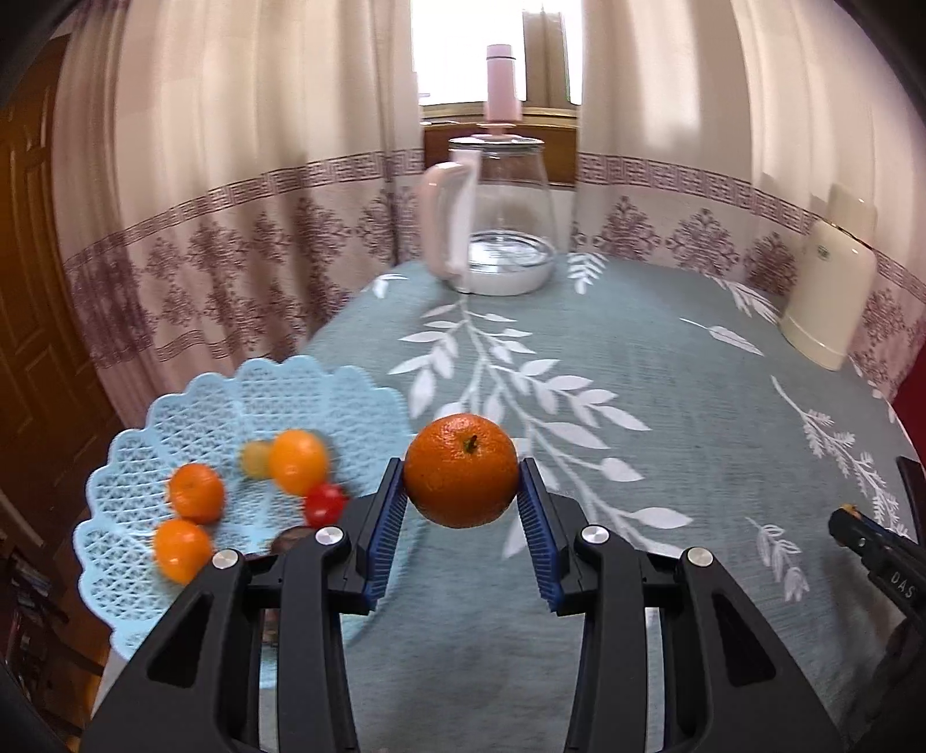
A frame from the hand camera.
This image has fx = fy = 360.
### First claim: the yellowish fruit located at (x=255, y=453) is closer to the camera than the orange located at (x=461, y=464). Second claim: the orange located at (x=461, y=464) is closer to the camera than the yellowish fruit located at (x=255, y=453). Which should be accepted, the first claim or the second claim?
The second claim

### Swinging the camera right or left: which one points it more at the yellowish fruit located at (x=255, y=453)?
Left

### To touch the yellowish fruit located at (x=255, y=453), would the camera have to travel farther than the orange located at (x=461, y=464) is from it?
Yes

### Scanning the image column by column from right to left, which do you reach first, the orange located at (x=461, y=464) or the yellowish fruit located at (x=255, y=453)?
The orange

### Which half of the photo, right or left, would you crop off to get rid of the part of the light blue lattice basket located at (x=204, y=424)?
Left

